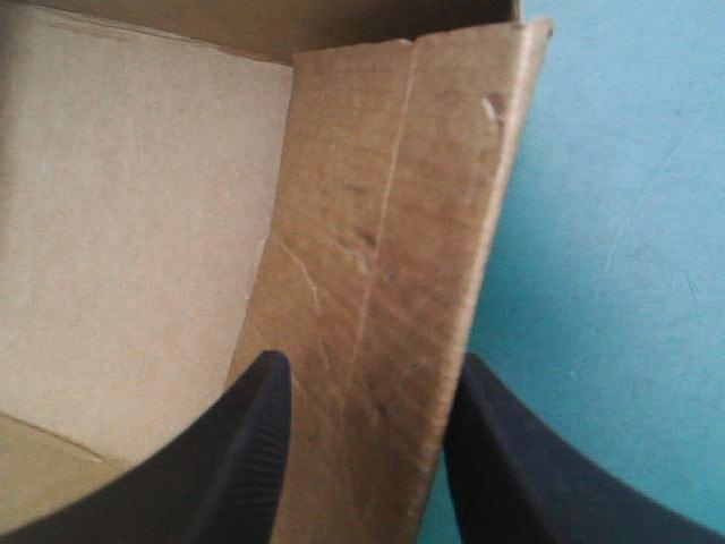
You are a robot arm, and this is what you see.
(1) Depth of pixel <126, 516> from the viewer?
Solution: Approx. 0.063 m.
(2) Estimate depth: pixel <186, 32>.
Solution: Approx. 0.212 m.
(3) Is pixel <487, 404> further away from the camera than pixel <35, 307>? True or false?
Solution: False.
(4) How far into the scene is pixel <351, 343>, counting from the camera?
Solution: Approx. 0.124 m.
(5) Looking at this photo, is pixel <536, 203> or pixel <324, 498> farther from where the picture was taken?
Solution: Pixel <536, 203>.
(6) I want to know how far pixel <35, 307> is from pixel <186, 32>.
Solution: Approx. 0.132 m.
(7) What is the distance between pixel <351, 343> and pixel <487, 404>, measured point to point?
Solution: Approx. 0.038 m.
